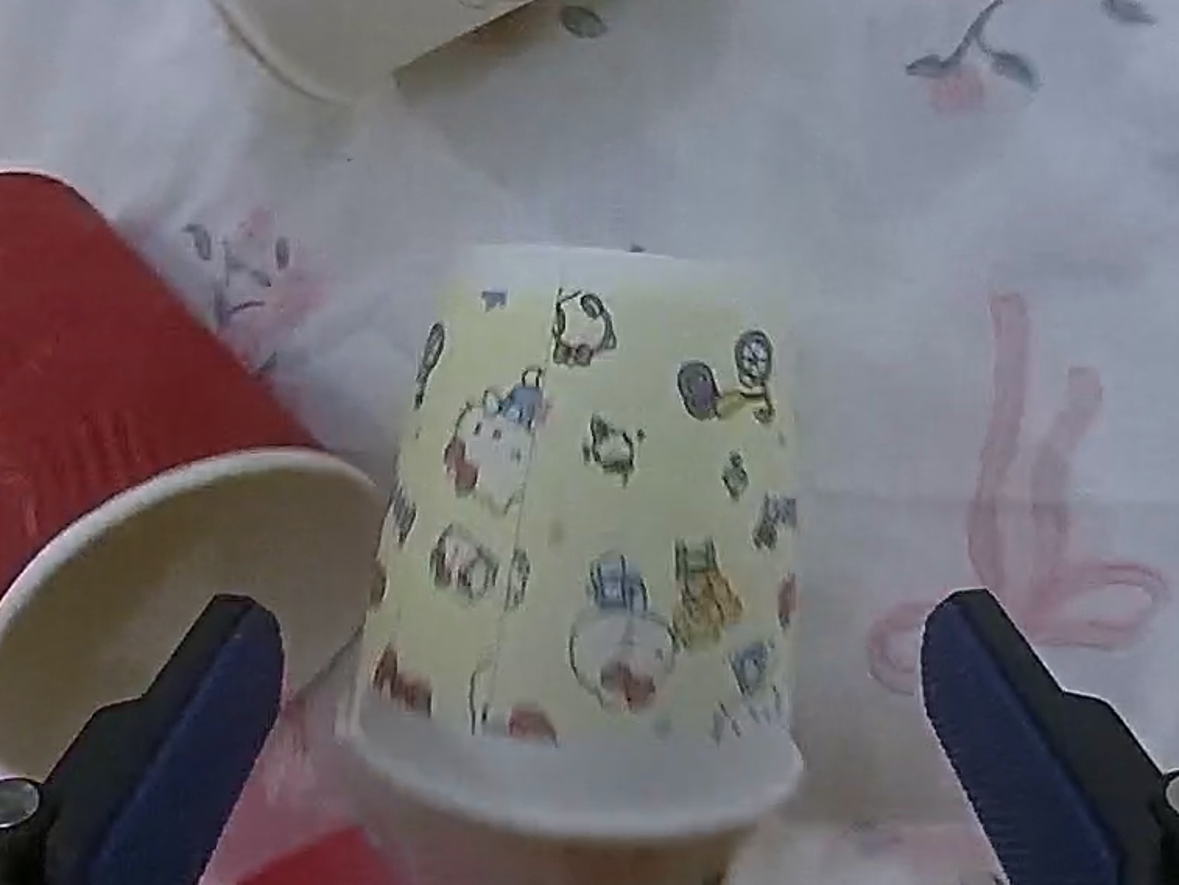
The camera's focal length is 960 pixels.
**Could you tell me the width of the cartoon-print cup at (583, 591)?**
5.4 cm.

